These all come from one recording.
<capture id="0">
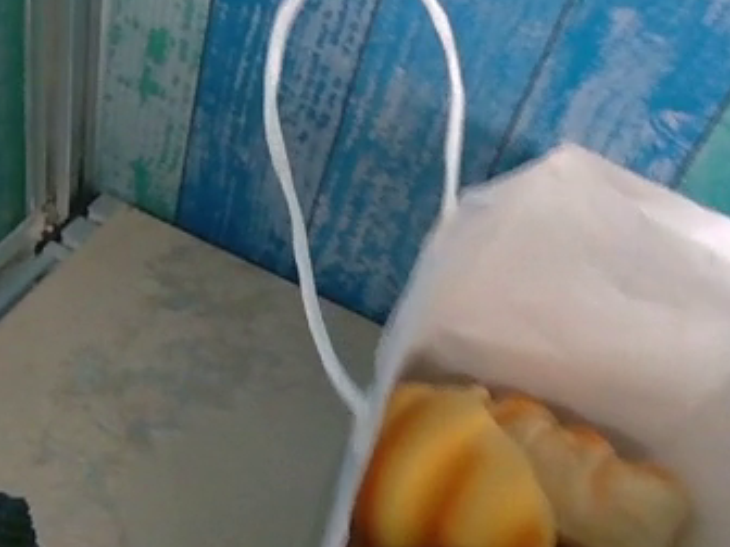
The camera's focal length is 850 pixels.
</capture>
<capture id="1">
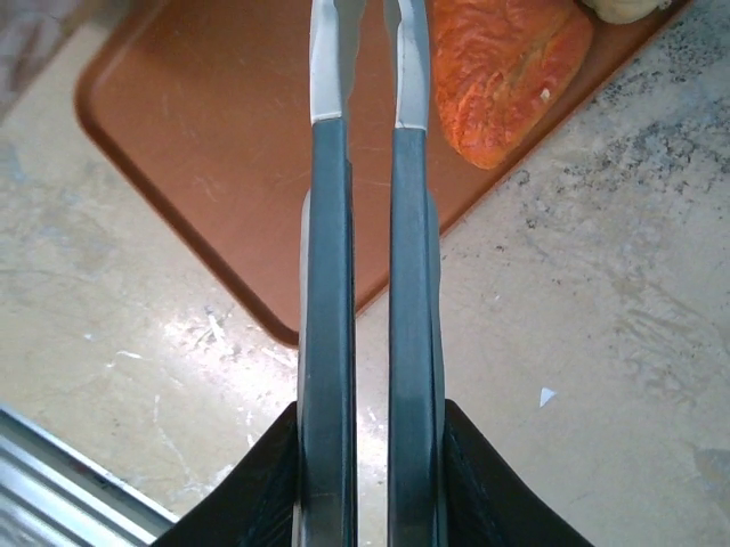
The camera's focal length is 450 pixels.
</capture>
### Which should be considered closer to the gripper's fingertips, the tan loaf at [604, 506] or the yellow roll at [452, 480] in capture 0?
the yellow roll

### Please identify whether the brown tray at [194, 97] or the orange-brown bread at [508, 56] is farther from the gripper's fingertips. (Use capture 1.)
the brown tray

